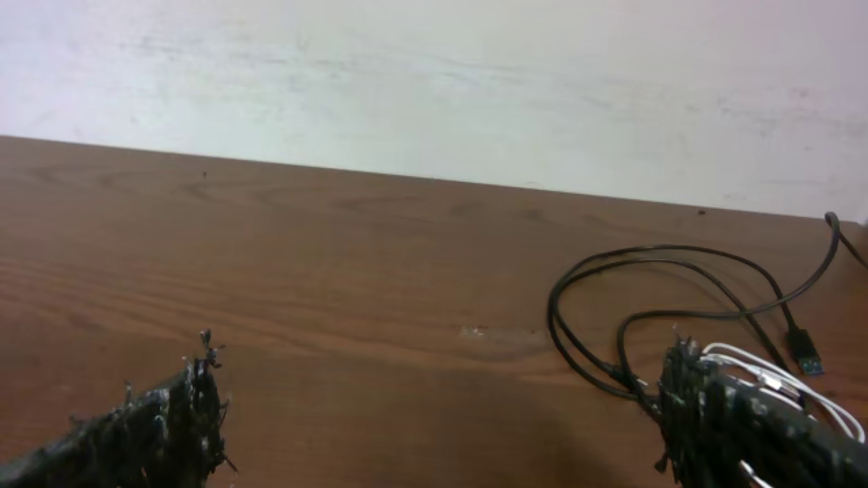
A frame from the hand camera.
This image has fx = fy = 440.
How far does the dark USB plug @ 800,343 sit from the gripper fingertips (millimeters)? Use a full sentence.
The gap from the gripper tips to the dark USB plug @ 800,343 is around 407 millimeters.

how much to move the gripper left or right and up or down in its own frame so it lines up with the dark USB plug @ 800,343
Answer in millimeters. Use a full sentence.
The in-plane displacement from the gripper axis to the dark USB plug @ 800,343 amounts to 304 millimeters to the right and 154 millimeters down.

